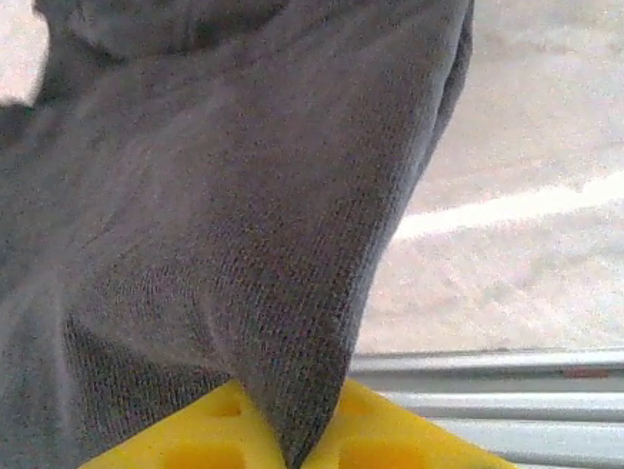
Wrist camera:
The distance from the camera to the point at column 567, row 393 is 27.6 cm.
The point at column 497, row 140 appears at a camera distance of 23.2 cm.
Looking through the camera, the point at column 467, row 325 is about 28.3 cm away.
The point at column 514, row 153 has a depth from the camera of 23.2 cm.
